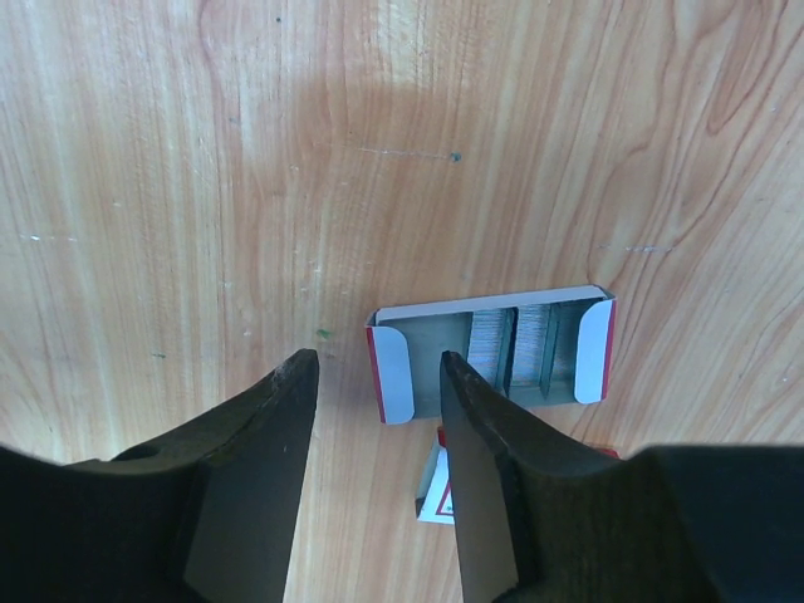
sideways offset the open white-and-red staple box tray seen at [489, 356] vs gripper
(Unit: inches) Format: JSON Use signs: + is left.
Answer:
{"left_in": -1.4}
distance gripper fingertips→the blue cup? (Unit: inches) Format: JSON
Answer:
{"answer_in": null}
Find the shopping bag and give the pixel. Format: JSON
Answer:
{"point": null}
